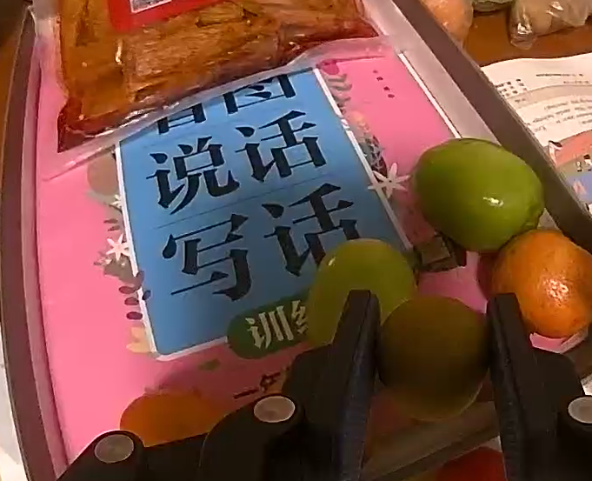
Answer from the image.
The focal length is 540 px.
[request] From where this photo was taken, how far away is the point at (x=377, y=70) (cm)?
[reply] 27.8 cm
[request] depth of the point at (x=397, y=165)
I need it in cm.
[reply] 24.2 cm
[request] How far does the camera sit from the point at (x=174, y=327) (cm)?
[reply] 21.0 cm
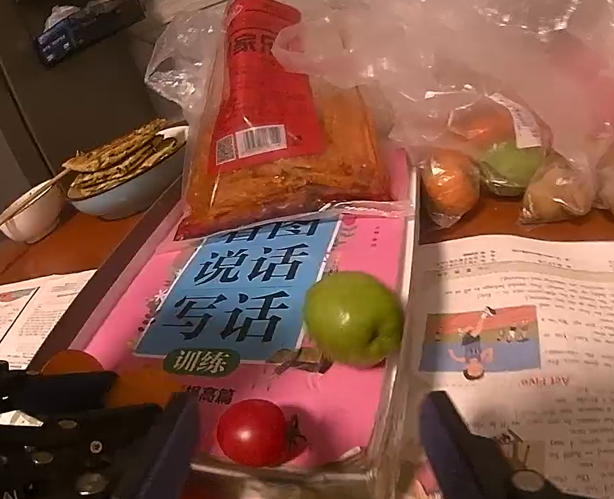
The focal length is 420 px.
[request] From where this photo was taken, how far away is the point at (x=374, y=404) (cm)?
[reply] 16.9 cm
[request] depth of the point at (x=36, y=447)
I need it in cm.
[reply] 10.0 cm
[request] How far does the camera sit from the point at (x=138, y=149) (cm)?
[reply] 47.8 cm
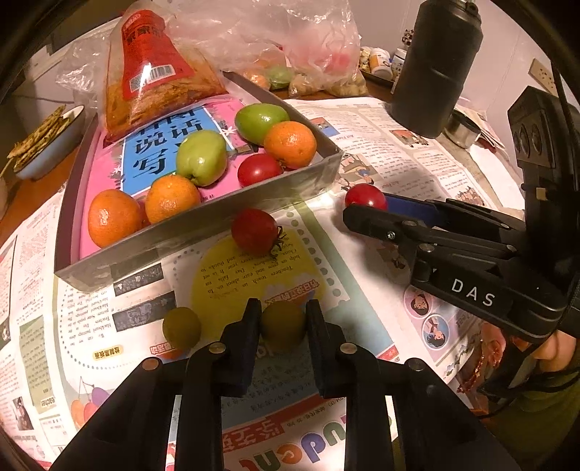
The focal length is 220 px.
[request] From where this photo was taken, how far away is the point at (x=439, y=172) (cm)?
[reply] 22.4 cm
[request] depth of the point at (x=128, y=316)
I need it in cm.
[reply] 11.8 cm
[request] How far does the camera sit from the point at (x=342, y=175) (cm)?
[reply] 19.6 cm
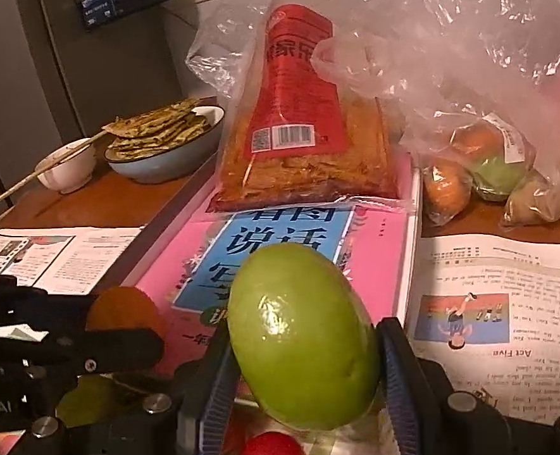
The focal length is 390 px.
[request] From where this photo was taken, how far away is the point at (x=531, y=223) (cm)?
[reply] 27.1 cm
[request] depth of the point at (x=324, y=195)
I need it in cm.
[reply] 33.6 cm
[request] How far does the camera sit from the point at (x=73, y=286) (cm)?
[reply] 35.0 cm
